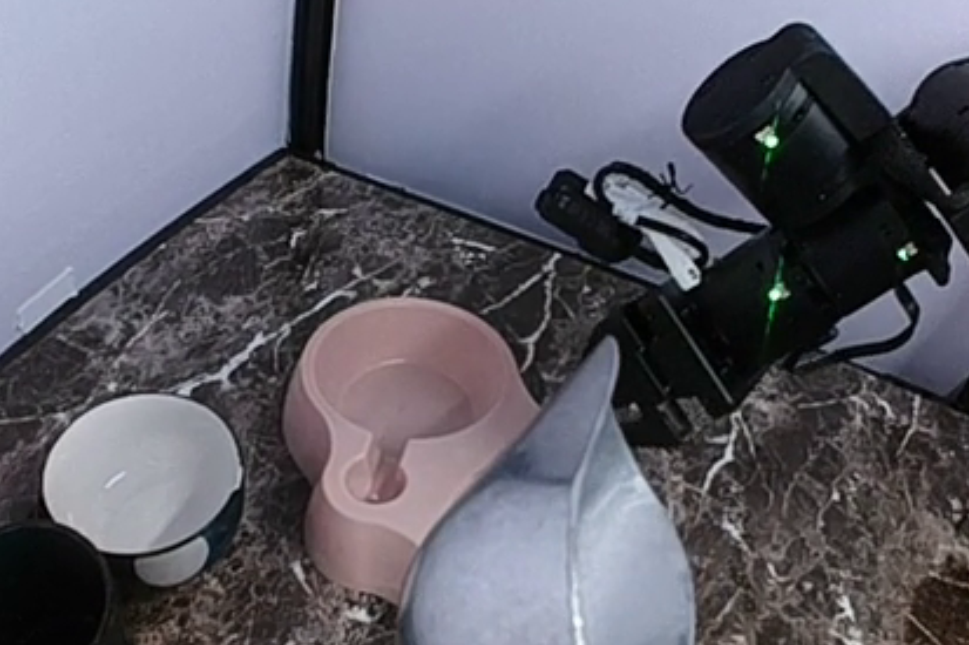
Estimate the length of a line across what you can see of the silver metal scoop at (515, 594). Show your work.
True size ≈ 4.5 cm
Endpoints: (399, 633), (680, 540)
Size in pixels = sqrt((680 - 399)^2 + (633 - 540)^2) = 296 px
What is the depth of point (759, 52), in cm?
31.4
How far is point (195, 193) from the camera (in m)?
0.672
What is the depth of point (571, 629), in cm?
9.5
